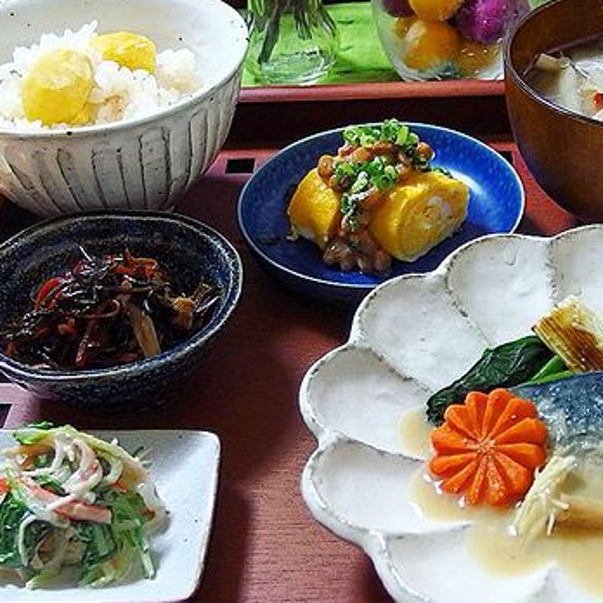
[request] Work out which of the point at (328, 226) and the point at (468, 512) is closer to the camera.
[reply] The point at (468, 512)
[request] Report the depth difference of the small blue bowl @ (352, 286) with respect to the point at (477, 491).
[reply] Around 8.0 cm
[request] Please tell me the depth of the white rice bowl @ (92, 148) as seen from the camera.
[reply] Around 60.6 cm
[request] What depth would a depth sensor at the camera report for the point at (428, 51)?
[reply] Around 72.7 cm
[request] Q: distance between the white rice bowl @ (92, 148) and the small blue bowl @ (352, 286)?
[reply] Around 10.6 cm
